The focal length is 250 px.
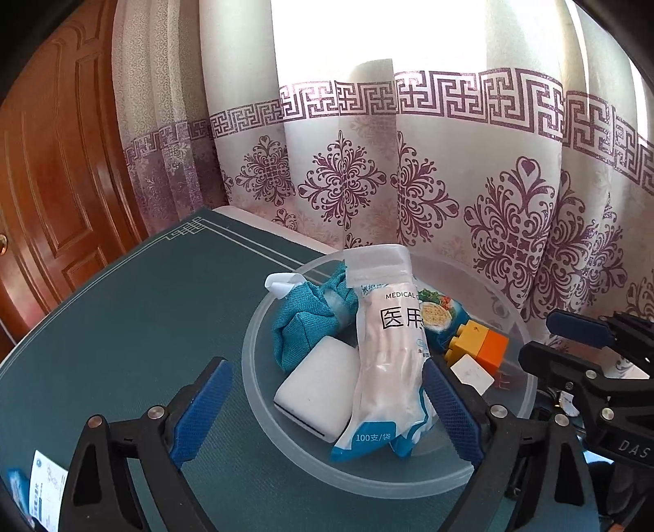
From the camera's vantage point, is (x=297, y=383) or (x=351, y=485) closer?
(x=351, y=485)

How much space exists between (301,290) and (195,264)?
0.23m

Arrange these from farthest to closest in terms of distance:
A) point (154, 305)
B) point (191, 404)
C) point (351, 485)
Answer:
point (154, 305) → point (351, 485) → point (191, 404)

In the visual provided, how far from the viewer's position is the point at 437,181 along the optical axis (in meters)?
0.22

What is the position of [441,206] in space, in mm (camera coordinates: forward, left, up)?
(237, -119, 86)

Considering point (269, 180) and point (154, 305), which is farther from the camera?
point (269, 180)

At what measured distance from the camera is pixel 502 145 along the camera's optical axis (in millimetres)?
137

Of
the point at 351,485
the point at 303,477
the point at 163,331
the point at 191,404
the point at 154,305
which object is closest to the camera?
the point at 191,404

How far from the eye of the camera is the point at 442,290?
0.24 meters

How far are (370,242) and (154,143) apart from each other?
0.49 metres

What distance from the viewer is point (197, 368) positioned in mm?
193

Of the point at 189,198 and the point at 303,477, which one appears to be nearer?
the point at 303,477

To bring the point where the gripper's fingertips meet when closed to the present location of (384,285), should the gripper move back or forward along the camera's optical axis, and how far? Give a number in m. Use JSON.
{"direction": "forward", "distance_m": 0.024}

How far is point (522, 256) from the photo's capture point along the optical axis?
16.2 cm

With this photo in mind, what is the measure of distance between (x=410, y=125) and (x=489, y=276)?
169 millimetres

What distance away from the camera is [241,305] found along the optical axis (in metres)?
0.25

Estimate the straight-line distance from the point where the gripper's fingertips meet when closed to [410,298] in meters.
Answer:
0.06

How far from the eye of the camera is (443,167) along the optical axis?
211 millimetres

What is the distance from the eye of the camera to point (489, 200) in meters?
0.18

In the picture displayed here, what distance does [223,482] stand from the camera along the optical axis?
0.12 m

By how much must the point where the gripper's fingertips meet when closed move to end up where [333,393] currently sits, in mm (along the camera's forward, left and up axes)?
(9, -3, -27)

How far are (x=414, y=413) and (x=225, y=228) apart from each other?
395 mm

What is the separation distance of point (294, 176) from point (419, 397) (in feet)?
0.96

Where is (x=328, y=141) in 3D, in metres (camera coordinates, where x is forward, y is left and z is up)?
(0.273, 0.000, 0.179)

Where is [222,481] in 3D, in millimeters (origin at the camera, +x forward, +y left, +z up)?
(121, 71, -129)

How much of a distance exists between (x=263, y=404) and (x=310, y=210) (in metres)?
0.26

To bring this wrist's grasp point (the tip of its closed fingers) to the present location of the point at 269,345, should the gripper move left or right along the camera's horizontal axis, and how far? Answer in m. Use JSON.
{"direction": "left", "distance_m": 0.045}
